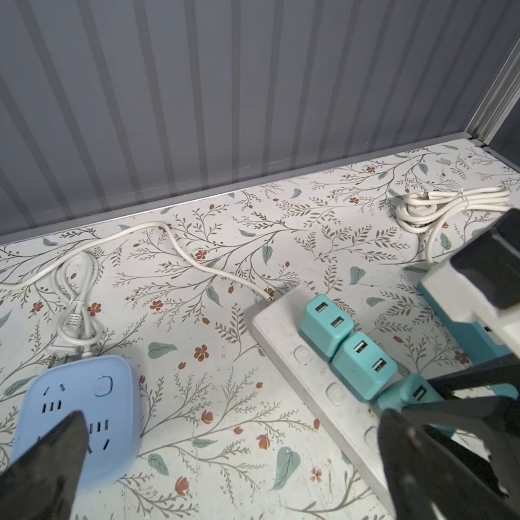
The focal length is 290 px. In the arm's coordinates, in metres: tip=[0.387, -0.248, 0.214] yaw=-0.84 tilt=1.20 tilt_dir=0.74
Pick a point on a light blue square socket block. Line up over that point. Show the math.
Light blue square socket block: at (411, 391)
Going straight down, the gripper lands at: (234, 499)
Gap right in the picture: about 0.132 m
Gap up in the picture: about 0.051 m
Picture right, in the arm's axes = (cos(yaw), sin(yaw)) = (cos(-0.84), sin(-0.84)) = (0.667, -0.745)
Picture up, in the arm's axes = (-sin(yaw), cos(yaw)) = (0.745, 0.667)
Move = gap right * picture right + gap up * picture up = 0.132 * (0.667, -0.745) + 0.051 * (0.745, 0.667) = (0.126, -0.064) m
Target = tip + move = (0.387, -0.248) + (0.126, -0.064) = (0.513, -0.312) m
Length of the move = sqrt(0.126^2 + (-0.064)^2) = 0.141 m
Lined up before moving (within 0.02 m)? 0.141 >= 0.02, so no
